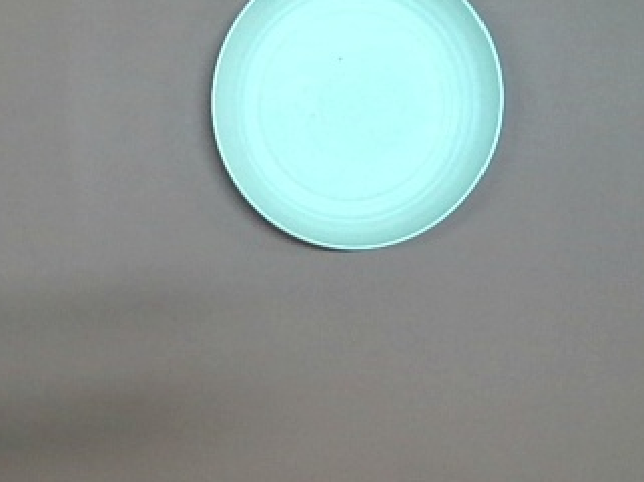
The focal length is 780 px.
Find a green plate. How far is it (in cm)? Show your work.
Location: (354, 101)
Edge pixels: (209, 100), (502, 100)
Size in the image = 502 − 209 = 293 px
True size ≈ 23.1 cm
Distance from the camera = focal length × true size / size in the image = 780 × 23.1 / 293 = 61.5 cm
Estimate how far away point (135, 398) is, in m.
0.648
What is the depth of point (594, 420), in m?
0.658
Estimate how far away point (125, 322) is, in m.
0.639
